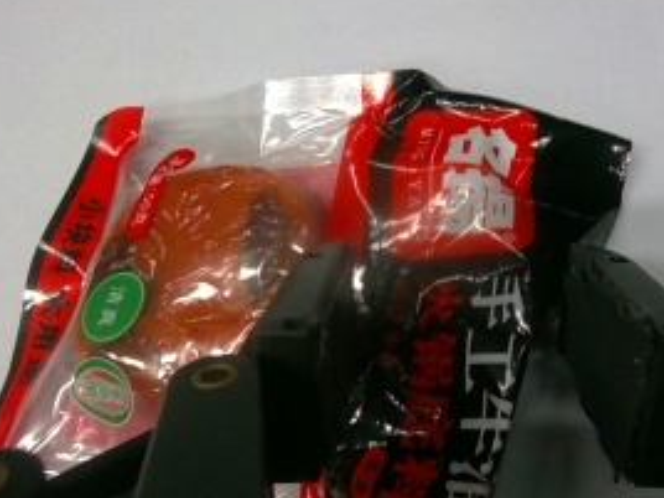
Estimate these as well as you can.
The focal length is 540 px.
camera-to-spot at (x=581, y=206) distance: 11.3 centimeters
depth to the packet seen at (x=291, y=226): 12.9 centimeters
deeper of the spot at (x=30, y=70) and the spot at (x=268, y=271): the spot at (x=30, y=70)
